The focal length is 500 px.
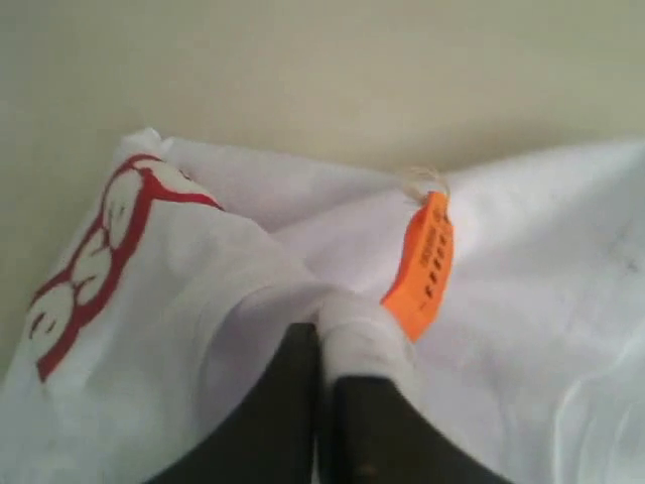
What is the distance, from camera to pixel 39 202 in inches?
14.72

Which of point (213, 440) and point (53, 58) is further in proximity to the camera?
point (53, 58)

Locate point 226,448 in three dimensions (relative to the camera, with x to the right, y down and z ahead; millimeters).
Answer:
(-13, 31, 68)

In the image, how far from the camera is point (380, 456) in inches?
2.62

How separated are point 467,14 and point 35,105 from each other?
0.345m

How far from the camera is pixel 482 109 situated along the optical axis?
0.669 ft

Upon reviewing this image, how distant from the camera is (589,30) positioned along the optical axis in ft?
0.613

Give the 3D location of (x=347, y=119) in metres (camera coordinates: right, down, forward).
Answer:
(0.012, -0.050, 0.238)

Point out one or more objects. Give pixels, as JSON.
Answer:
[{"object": "small orange neck tag", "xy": [422, 265]}]

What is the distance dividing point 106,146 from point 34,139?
0.093 m

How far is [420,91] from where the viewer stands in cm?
22.0

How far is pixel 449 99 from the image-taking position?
0.696 ft

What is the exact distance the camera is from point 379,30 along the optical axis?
0.237 m

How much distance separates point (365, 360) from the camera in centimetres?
9.6

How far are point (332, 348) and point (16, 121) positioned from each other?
0.414 m

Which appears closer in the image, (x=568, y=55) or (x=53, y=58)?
(x=568, y=55)

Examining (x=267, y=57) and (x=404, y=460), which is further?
(x=267, y=57)
